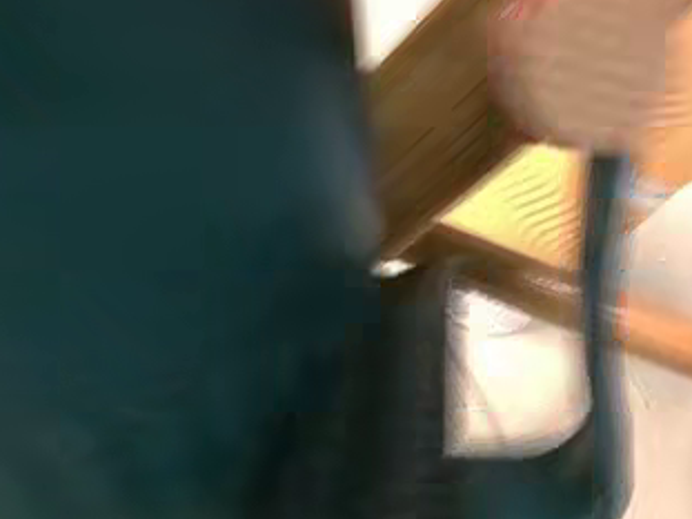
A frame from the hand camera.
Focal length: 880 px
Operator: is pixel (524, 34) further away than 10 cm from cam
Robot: Nope
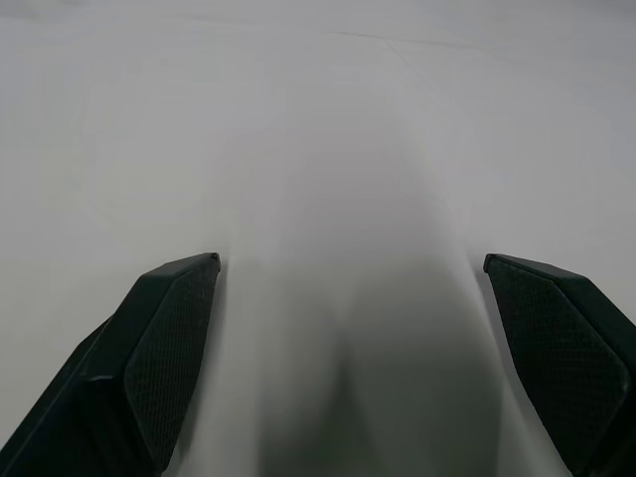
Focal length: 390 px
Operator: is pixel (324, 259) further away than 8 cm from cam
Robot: Yep
